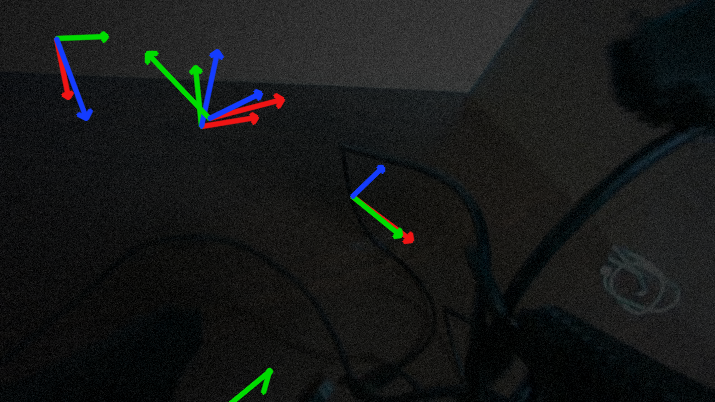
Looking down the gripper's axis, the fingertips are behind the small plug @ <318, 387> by 0.13 metres.
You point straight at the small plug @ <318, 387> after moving 0.03 metres to the left and 0.21 metres down.
